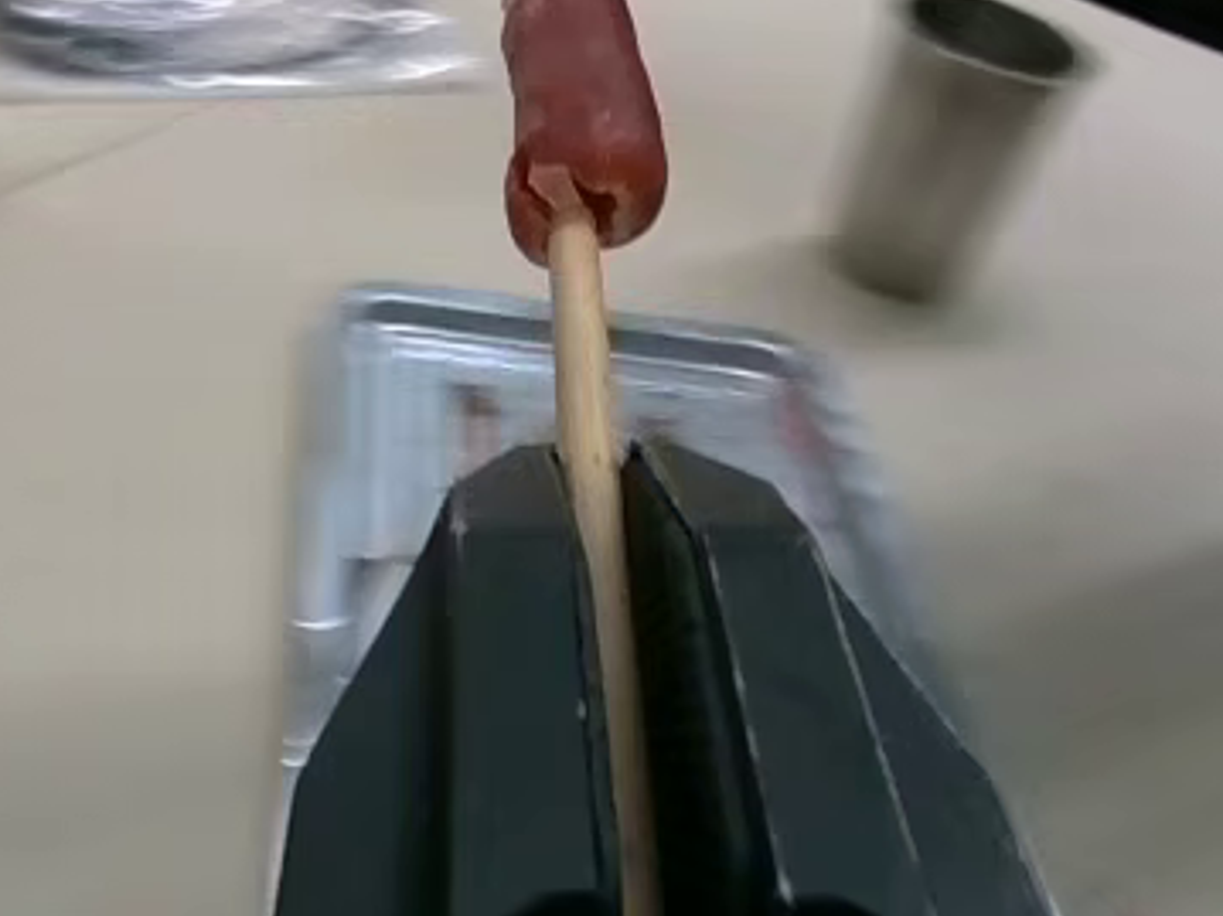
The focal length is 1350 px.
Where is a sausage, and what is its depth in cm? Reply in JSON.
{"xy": [577, 62], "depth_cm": 13.1}
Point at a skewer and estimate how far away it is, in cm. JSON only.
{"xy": [591, 383], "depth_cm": 10.1}
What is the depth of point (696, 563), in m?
0.074
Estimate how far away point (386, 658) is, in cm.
7.3
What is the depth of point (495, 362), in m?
0.335
